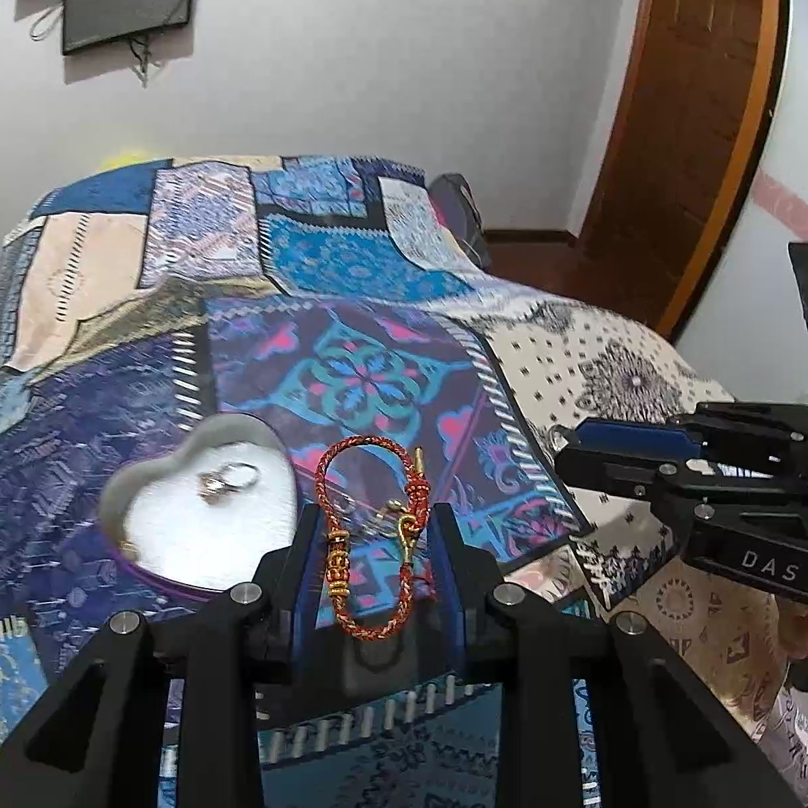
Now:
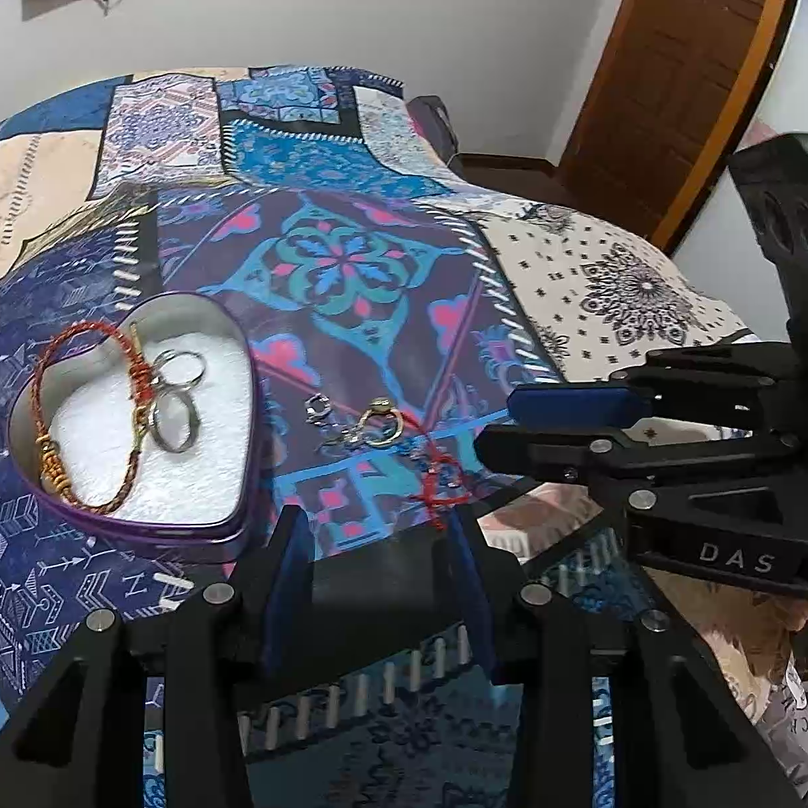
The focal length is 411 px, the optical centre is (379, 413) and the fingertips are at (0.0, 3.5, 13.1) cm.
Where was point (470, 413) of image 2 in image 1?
[468, 509]
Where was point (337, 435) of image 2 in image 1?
[358, 528]
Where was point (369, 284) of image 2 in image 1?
[387, 401]
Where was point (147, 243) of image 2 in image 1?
[201, 355]
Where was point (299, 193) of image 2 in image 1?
[330, 310]
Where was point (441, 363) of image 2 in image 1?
[446, 467]
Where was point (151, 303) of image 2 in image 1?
[211, 419]
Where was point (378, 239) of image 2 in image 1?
[396, 357]
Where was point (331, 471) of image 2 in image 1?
[353, 556]
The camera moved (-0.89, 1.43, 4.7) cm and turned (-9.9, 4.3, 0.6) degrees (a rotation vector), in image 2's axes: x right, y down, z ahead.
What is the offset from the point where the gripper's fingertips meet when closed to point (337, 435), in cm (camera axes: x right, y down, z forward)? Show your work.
In image 1: (358, 528)
Lens distortion: too large to triangulate
Estimated depth ≈ 16.7 cm
Right of the camera = (x - centre x) × depth / focal length = (337 - 379) × 16.7 / 411 = -1.7 cm
Down from the camera = (y - centre y) × depth / focal length = (435 - 413) × 16.7 / 411 = 0.9 cm
Offset = (right, down, depth) - fingertips = (-1.7, 0.9, 16.7) - (0.0, 3.5, 13.1) = (-1.7, -2.6, 3.6) cm
Would the fingertips close on that exact spot? no
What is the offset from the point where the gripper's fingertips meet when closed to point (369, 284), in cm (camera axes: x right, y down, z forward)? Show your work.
In image 1: (387, 401)
Lens distortion: too large to triangulate
Estimated depth ≈ 20.0 cm
Right of the camera ≈ -0.5 cm
Down from the camera ≈ -6.5 cm
Offset = (right, down, depth) - fingertips = (-0.5, -6.5, 20.0) - (0.0, 3.5, 13.1) = (-0.5, -10.0, 6.9) cm
Would the fingertips close on that exact spot? no
